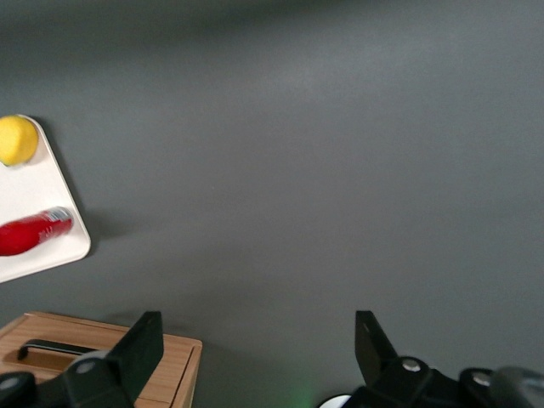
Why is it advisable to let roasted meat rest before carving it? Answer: Resting allows the meat to retain more of its juices when it is carved.
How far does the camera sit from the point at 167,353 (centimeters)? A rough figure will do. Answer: 59
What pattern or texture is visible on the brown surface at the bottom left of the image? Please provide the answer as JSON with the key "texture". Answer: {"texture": "wood grain"}
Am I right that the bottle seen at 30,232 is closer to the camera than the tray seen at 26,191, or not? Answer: yes
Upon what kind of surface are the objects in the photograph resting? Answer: The objects are resting on a plain, smooth grey surface.
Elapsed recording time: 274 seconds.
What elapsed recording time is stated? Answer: 274 seconds
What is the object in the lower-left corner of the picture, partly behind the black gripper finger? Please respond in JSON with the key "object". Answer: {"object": "wooden box-like item with a black handle"}
